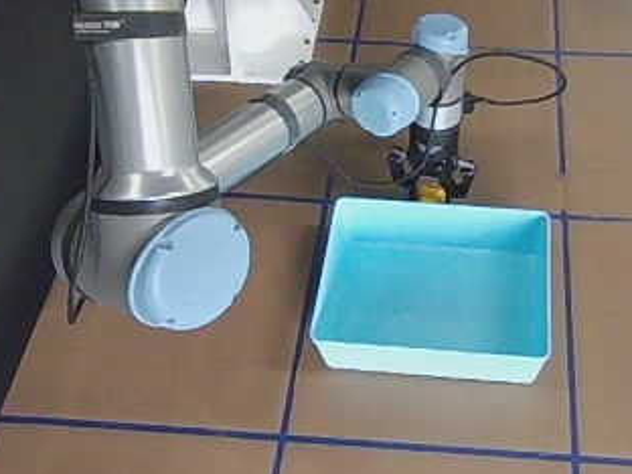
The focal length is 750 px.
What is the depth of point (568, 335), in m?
1.12
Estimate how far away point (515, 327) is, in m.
1.12
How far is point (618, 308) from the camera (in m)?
1.14
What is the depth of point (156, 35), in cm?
63.1
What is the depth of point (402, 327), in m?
1.11
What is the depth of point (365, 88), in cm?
92.7
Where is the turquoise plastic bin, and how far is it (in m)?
(444, 290), 1.149 m
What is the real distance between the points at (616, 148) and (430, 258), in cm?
40.9
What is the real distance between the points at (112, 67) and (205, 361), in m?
0.57
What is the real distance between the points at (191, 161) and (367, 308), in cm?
50.5
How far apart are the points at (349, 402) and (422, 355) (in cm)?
13.2
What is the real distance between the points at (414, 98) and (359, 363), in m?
0.39
